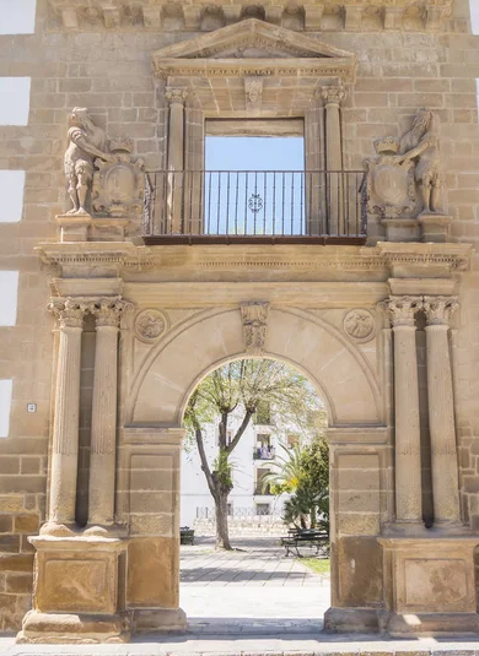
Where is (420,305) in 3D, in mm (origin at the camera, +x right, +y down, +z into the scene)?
(1853, -226, 8530)

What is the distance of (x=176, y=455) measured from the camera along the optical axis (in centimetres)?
845

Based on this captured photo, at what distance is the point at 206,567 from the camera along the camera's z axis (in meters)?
15.7

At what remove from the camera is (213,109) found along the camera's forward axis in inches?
378

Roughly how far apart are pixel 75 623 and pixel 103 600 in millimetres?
317

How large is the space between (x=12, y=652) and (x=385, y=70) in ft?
23.4

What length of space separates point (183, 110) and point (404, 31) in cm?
273

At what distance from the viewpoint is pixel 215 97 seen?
31.3 feet

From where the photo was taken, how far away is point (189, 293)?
8.73m

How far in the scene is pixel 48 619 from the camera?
25.3 ft

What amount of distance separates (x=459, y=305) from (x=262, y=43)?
12.2 ft

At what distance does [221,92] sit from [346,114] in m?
1.45

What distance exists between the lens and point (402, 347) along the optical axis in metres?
8.46

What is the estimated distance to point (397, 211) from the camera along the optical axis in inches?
350

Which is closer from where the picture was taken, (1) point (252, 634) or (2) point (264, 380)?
(1) point (252, 634)

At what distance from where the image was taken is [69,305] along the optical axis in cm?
849

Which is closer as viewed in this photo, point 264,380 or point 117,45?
point 117,45

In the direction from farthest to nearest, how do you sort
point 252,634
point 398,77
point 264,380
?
point 264,380, point 398,77, point 252,634

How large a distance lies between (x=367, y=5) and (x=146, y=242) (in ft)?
12.4

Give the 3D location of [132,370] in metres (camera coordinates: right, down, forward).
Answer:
(-1.11, 0.44, 8.62)

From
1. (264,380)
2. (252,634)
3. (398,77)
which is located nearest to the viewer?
(252,634)

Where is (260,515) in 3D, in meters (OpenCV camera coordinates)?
(0.91, 7.94, 35.41)

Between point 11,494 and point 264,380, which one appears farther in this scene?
point 264,380
